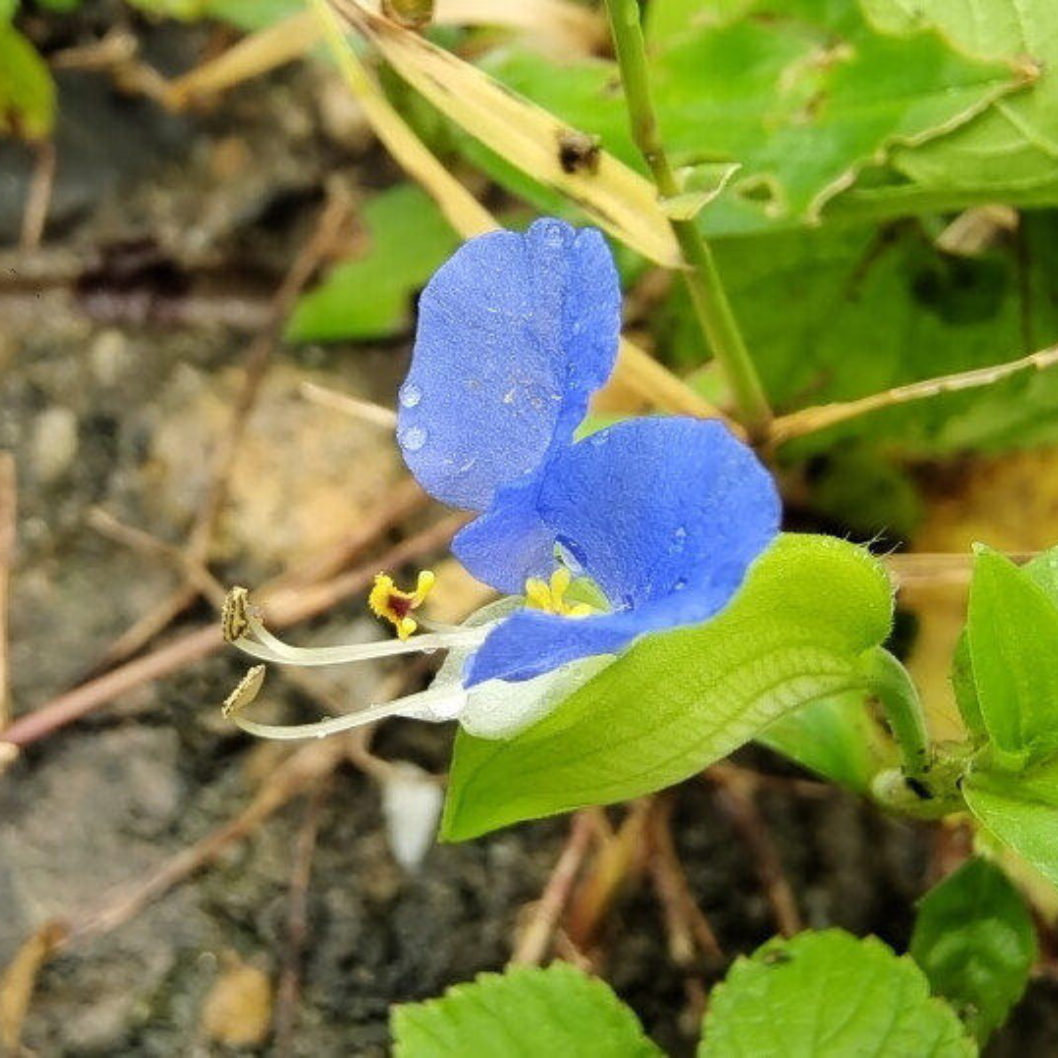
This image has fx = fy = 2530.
> Give the 3D distance separating the green leaf seen at 686,691 and pixel 358,250. Roughly is fine. Use a full sentence.
A string stretched from the green leaf seen at 686,691 to pixel 358,250 would measure 0.06m.
> Find the depth of the dayflower. Roughly is fine. Use a full sentence.
The distance from the camera to the dayflower is 0.11m.
> camera to the green leaf seen at 686,691 distance pls
Roughly is fine. Use a full sentence.
The depth at the green leaf seen at 686,691 is 0.11m.
> Which object has the greater depth, the brown twig seen at 1023,364 or pixel 189,344? Use a full sentence.
Checking the brown twig seen at 1023,364 against pixel 189,344, the farther from the camera turns out to be pixel 189,344.
> Tell me how far into the scene pixel 358,250 sits, measured from the camera. Roughly is fine. Use a full sentence.
Pixel 358,250 is at a depth of 0.16m.
> Report the depth value at pixel 0,587. Roughly is fine. Use a full sentence.
Looking through the camera, pixel 0,587 is about 0.14m away.
> Compute the depth of pixel 16,809 in camera coordinates. Roughly is fine. Use a full sentence.
Pixel 16,809 appears at a camera distance of 0.14m.
